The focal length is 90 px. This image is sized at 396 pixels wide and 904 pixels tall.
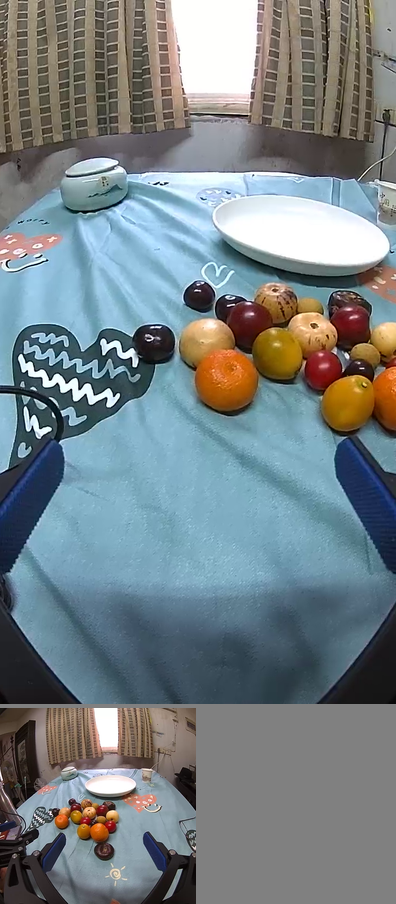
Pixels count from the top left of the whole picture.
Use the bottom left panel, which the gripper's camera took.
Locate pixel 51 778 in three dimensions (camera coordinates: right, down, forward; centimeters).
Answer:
(-87.0, -50.6, 149.7)

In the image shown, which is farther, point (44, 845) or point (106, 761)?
point (106, 761)

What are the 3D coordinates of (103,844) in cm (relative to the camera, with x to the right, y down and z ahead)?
(1.3, 8.6, 19.6)

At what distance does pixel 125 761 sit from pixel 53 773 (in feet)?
3.973

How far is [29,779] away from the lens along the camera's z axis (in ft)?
4.390

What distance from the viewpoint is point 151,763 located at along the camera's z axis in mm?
1022

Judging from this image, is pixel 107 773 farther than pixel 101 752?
No

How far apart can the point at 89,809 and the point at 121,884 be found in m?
0.232

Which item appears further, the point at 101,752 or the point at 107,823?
the point at 101,752

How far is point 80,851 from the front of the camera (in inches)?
7.99

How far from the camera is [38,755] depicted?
1.274 m

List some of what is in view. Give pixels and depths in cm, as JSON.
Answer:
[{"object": "empty white plate", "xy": [110, 785], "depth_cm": 49.4}, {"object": "dark purple fruit", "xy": [103, 851], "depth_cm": 18.1}, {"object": "paper cup", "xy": [146, 775], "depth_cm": 46.5}]

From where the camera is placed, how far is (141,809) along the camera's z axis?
0.307m

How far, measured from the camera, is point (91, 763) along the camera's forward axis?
1240mm

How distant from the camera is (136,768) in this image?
113.1cm

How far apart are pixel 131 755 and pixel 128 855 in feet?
3.562

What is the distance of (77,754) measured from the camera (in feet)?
3.574

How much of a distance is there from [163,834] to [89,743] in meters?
1.205
